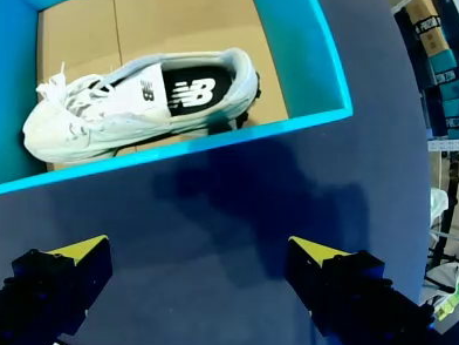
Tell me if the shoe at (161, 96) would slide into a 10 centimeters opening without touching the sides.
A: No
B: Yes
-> B
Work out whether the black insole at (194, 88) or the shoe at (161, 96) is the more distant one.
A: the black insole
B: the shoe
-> A
